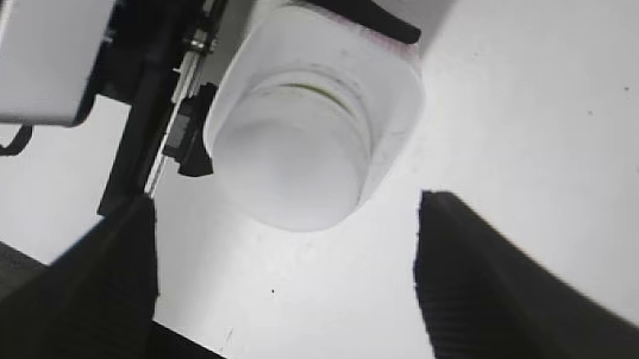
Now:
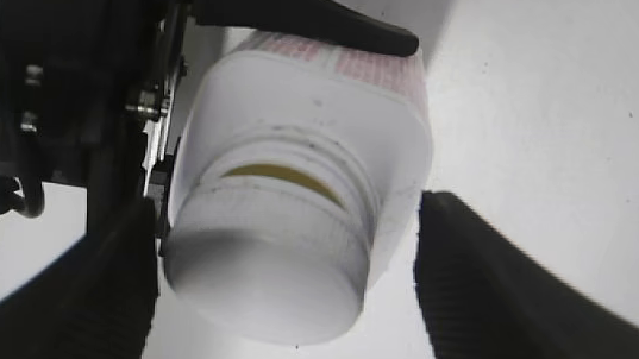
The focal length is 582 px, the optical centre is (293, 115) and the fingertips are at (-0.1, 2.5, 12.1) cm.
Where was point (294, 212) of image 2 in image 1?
[326, 114]
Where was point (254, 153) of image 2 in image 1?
[295, 77]
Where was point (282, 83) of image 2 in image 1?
[321, 32]
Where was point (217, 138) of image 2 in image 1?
[264, 67]
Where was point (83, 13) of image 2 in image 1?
out of view
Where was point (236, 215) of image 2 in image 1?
[281, 111]
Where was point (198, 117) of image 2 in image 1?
[246, 52]
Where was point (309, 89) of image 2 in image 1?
[340, 42]
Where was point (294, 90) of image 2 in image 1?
[329, 39]
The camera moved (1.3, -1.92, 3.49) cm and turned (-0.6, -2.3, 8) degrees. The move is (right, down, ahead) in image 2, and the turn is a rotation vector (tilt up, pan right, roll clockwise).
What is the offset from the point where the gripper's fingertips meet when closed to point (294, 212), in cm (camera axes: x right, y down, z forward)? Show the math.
In image 1: (326, 114)
Lens distortion: small
Corrected for the turn = (326, 114) rotated by (0.6, 2.3, -8) degrees = (349, 102)
Shift in y = 102 − 212 = -110 px
Pixels from centre = 102 − 115 = -13 px
Depth = (focal length × move down − pixels from centre × move ahead) / shift = (582 × (-1.92) − (-13) × 3.49) / (-110) = (-1117.44 − (-45.37)) / (-110) = -1072.07 / (-110) = 9.7 cm
Right of the camera = (x − centre x) × depth / focal length = (294 − 293) × 9.7 / 582 = 0.0 cm
Down from the camera = (y − centre y) × depth / focal length = (212 − 115) × 9.7 / 582 = 1.6 cm
Offset = (right, down, depth) − fingertips = (0.0, 1.6, 9.7) − (-0.1, 2.5, 12.1) = (0.1, -0.9, -2.4) cm
Between the fingers? no
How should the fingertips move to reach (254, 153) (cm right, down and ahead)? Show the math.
In image 1: (295, 77)
Lens distortion: small
Corrected for the turn = (295, 77) rotated by (0.6, 2.3, -8) degrees = (313, 69)
Shift in y = 69 − 153 = -84 px
Pixels from centre = 69 − 115 = -46 px
Depth = (focal length × move down − pixels from centre × move ahead) / shift = (582 × (-1.92) − (-46) × 3.49) / (-84) = (-1117.44 − (-160.54)) / (-84) = -956.9 / (-84) = 11.4 cm
Right of the camera = (x − centre x) × depth / focal length = (254 − 293) × 11.4 / 582 = -0.8 cm
Down from the camera = (y − centre y) × depth / focal length = (153 − 115) × 11.4 / 582 = 0.7 cm
Offset = (right, down, depth) − fingertips = (-0.8, 0.7, 11.4) − (-0.1, 2.5, 12.1) = (-0.7, -1.8, -0.7) cm
Between the fingers? no
